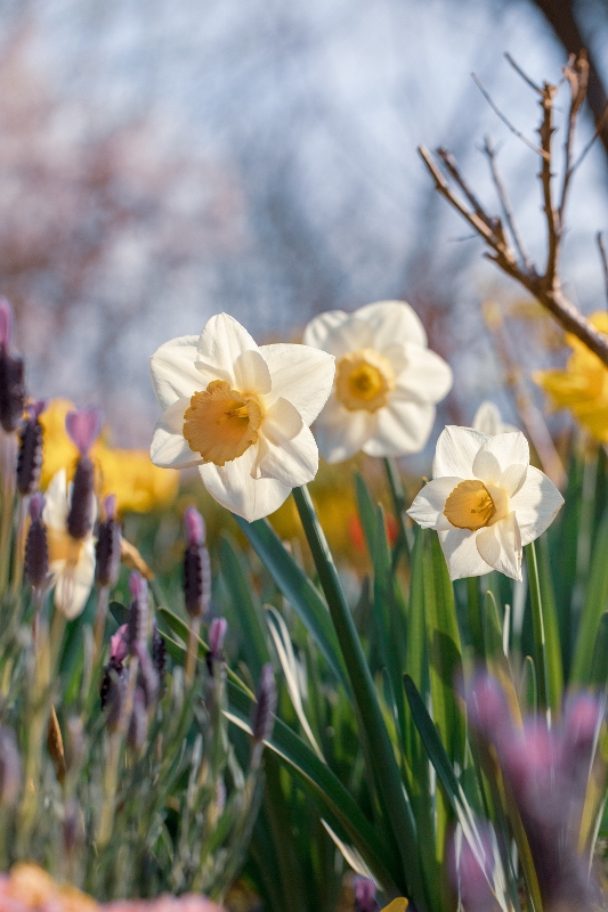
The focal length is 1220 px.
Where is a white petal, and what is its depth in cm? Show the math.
Location: (243, 487)
Edges: (199, 466), (280, 504)
Size in the image = sqrt((280 - 199)**2 + (504 - 466)**2) = 89 px
Real size ~ 4.0 cm
Depth = focal length * real size / size in the image = 1220 * 4.0 / 89 = 54.8 cm
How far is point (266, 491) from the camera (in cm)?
54.9
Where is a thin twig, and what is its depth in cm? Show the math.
Location: (545, 182)
Edges: (545, 82), (552, 285)
Size in the image = sqrt((552 - 545)**2 + (285 - 82)**2) = 203 px
Real size ~ 10.7 cm
Depth = focal length * real size / size in the image = 1220 * 10.7 / 203 = 64.3 cm
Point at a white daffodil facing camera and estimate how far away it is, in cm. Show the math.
Location: (240, 414)
Edges: (194, 336), (285, 498)
Size in the image = sqrt((285 - 194)**2 + (498 - 336)**2) = 186 px
Real size ~ 8.2 cm
Depth = focal length * real size / size in the image = 1220 * 8.2 / 186 = 53.8 cm
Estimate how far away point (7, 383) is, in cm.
47.9
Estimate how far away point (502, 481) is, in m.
0.550
